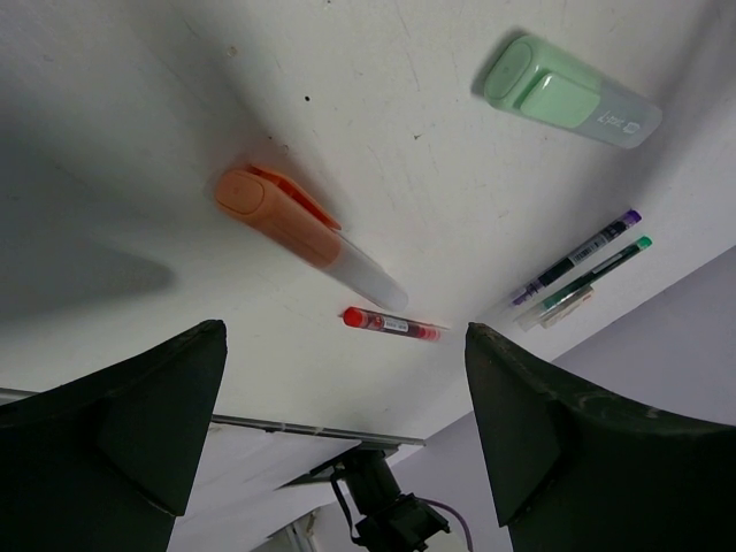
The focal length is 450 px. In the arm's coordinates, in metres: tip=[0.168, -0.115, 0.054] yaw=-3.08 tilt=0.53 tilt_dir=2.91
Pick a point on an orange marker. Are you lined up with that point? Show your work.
Orange marker: pixel (293, 230)
Going straight down, the gripper lands at: (289, 239)
Gap right in the picture: about -0.003 m
Gap up in the picture: about 0.029 m
Picture right, in the arm's axes = (cos(yaw), sin(yaw)) = (cos(-3.08), sin(-3.08)) = (-0.998, -0.062)
Picture up, in the arm's axes = (-sin(yaw), cos(yaw)) = (0.062, -0.998)
Move = gap right * picture right + gap up * picture up = -0.003 * (-0.998, -0.062) + 0.029 * (0.062, -0.998) = (0.005, -0.029) m
Target = tip + move = (0.168, -0.115) + (0.005, -0.029) = (0.173, -0.144) m
Length of the move = sqrt(0.005^2 + (-0.029)^2) = 0.029 m
Lined up (within 0.02 m)? 0.029 >= 0.02, so no
